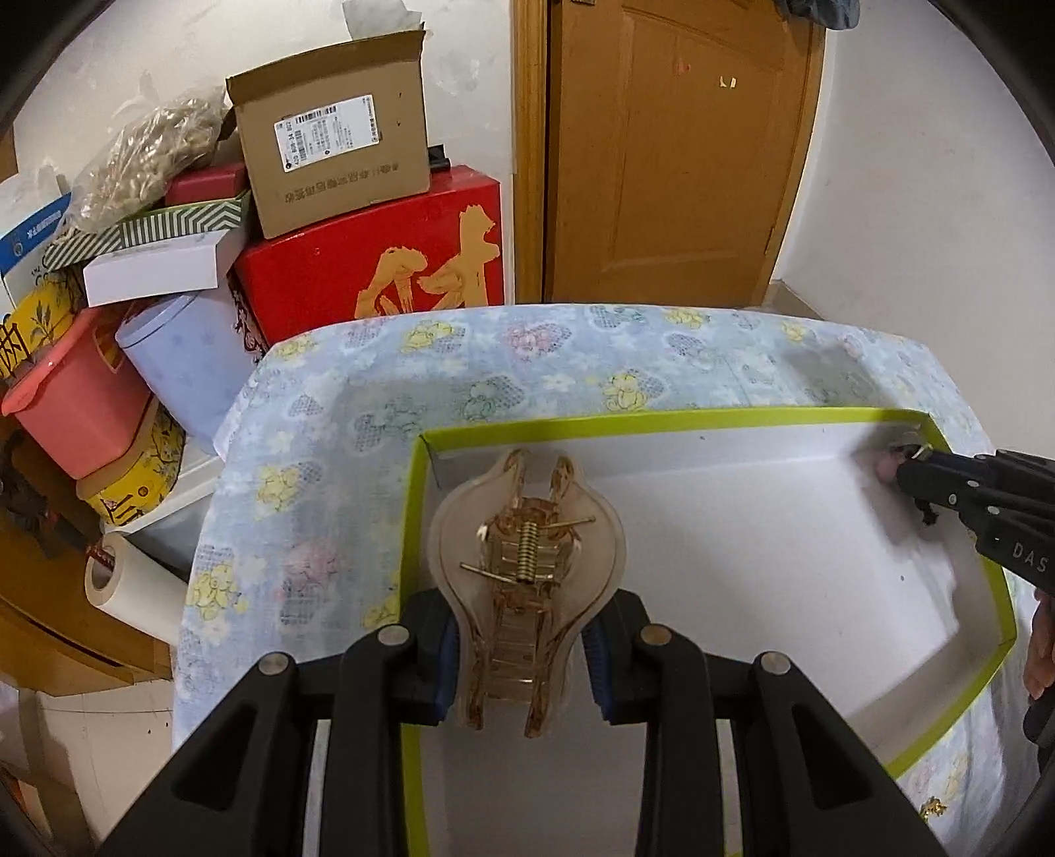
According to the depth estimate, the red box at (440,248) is fifty-five centimetres from the camera.
